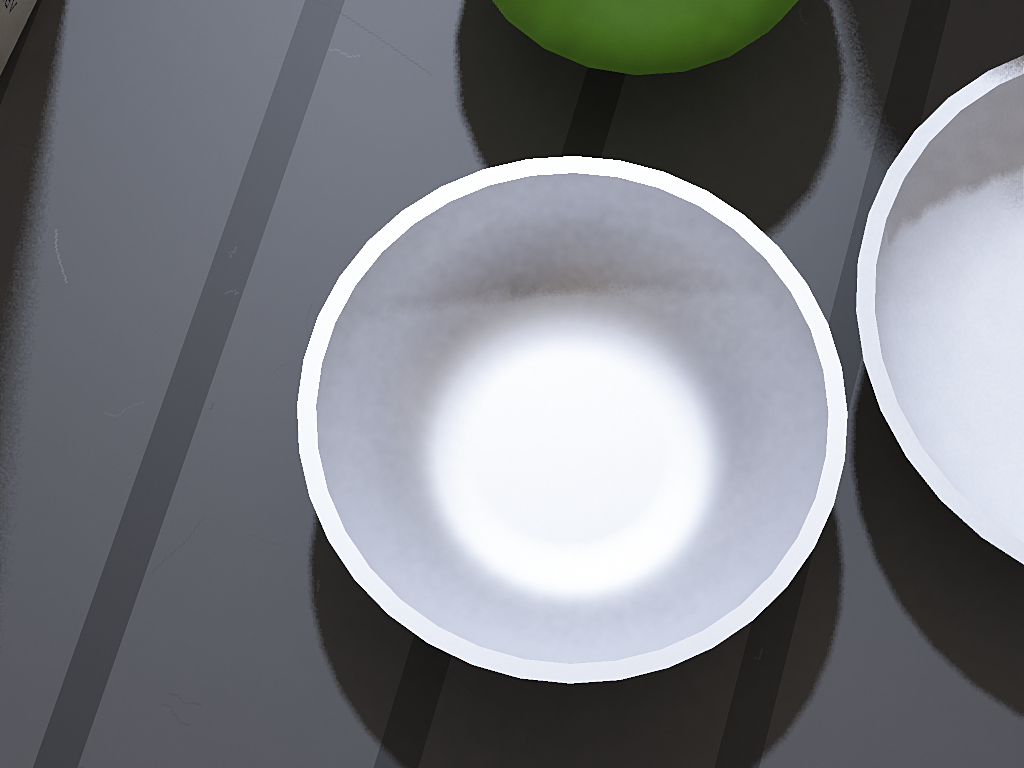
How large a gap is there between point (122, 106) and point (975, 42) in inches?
6.11

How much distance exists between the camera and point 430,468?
34.9 cm

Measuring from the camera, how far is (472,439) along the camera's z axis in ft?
1.152

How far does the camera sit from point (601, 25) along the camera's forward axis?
33.7 cm

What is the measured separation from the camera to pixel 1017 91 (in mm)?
351

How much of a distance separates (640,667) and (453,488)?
5.0cm

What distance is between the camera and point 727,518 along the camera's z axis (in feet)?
1.124

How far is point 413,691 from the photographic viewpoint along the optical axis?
34.2 cm

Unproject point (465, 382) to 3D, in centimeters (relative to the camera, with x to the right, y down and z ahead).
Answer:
(-0.8, 0.0, 35.4)

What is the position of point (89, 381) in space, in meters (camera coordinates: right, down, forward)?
(-0.073, 0.000, 0.358)

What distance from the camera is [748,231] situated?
0.338 metres

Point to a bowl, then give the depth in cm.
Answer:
[572, 419], 35.2 cm

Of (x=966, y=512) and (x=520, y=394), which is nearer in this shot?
(x=966, y=512)

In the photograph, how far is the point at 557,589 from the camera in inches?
13.47

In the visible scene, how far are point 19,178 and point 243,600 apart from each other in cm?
8.8

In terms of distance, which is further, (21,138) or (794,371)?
(21,138)

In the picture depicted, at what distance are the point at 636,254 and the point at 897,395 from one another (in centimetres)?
5.0
